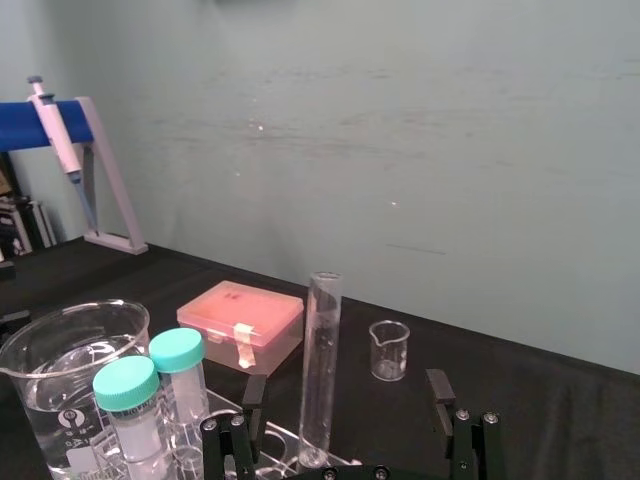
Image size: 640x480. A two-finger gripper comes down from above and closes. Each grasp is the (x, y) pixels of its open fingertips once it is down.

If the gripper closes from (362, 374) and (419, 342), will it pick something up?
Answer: Yes

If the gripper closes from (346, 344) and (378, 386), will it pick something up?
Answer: No

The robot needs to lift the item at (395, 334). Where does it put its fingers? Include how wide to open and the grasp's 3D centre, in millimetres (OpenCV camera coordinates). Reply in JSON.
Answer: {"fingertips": [[359, 352], [417, 357]], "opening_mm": 60, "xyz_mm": [67, 113, 409]}

